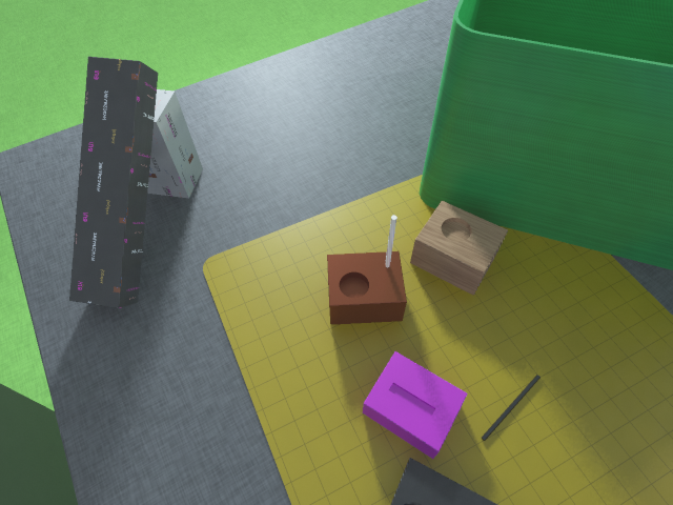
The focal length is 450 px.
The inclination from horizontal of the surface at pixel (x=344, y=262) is 0°.
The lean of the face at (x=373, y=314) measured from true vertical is 0°.
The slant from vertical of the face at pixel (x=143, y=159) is 0°.
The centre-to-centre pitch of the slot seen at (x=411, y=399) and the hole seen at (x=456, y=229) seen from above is 0.155m.
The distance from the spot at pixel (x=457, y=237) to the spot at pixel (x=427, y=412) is 0.157m.
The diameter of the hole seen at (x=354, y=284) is 0.025m.
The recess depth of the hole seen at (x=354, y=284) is 0.008m.
